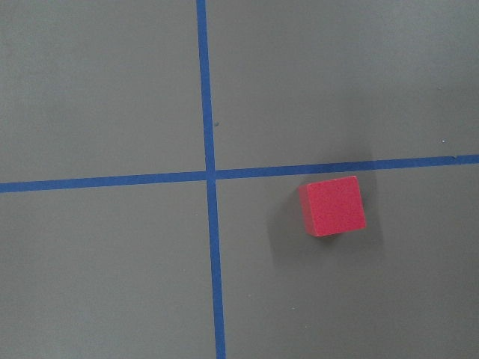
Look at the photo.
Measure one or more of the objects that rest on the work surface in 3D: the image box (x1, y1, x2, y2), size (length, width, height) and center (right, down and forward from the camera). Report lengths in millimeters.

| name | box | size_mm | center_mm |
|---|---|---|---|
| red cube | [299, 176, 366, 236] | [53, 50, 50] | [90, 27, 353] |

